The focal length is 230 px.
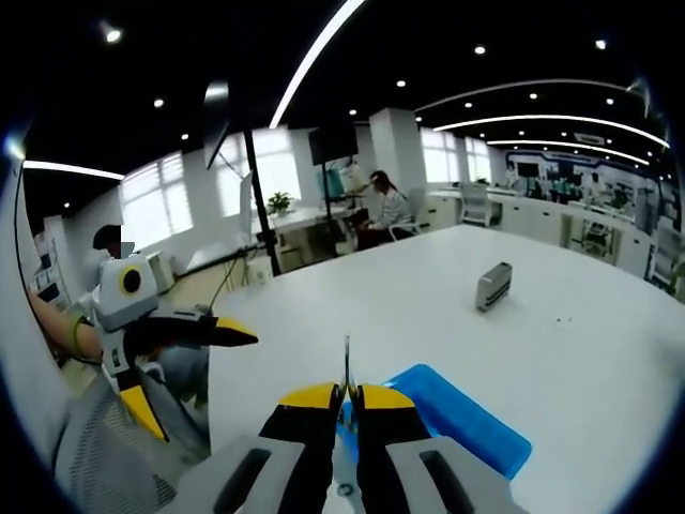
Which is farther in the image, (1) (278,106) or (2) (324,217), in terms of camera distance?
(1) (278,106)

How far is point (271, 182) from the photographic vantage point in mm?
3866

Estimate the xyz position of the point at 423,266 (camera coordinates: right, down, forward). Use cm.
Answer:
(22.7, -2.7, 62.8)

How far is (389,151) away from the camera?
11.714 ft

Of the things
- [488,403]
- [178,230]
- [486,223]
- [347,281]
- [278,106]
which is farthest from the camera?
[178,230]

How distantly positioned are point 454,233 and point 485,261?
35.7cm

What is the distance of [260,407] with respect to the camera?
25.4cm

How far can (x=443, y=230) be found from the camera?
981mm

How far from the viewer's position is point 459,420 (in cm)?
17.7

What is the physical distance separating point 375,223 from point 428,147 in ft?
12.613

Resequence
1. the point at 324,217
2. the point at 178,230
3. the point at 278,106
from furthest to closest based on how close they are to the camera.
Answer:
1. the point at 178,230
2. the point at 278,106
3. the point at 324,217

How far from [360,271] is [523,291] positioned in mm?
452

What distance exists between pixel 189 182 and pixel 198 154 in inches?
21.93

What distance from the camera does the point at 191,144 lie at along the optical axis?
2968mm

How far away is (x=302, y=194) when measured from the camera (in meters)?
4.191

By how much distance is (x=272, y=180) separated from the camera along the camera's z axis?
12.669ft

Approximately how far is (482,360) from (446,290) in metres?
0.224

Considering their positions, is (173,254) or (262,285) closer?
(262,285)

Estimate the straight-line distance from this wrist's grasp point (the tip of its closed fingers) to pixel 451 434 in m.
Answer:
0.161

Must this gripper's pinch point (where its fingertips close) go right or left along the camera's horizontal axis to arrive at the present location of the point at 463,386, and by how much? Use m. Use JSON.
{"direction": "right", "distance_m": 0.151}

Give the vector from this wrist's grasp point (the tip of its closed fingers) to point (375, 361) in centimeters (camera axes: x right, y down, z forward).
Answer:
(4.1, 6.6, 19.3)

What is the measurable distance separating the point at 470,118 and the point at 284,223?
470.3 cm

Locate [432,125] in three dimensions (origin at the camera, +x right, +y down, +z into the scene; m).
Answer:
(2.116, -3.605, 4.276)

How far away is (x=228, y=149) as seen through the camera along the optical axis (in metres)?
3.339

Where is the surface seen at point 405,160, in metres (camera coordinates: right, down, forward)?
(1.072, -2.059, 3.563)

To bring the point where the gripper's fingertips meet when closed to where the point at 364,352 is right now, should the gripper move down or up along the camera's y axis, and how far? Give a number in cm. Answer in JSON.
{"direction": "down", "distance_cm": 6.0}

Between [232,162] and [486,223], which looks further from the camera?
[232,162]
